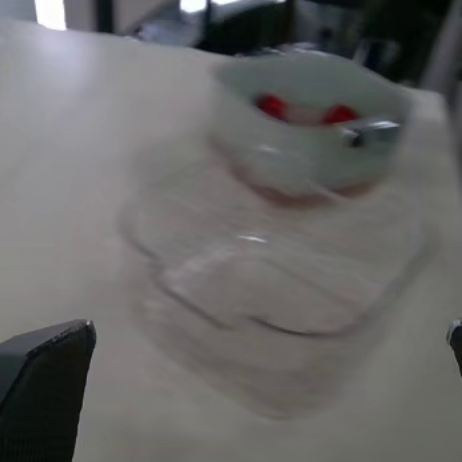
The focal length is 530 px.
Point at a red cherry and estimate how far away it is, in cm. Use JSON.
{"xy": [279, 104], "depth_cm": 49.9}
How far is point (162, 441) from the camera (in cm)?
27.0
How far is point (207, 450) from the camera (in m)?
0.269
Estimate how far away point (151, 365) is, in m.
0.303
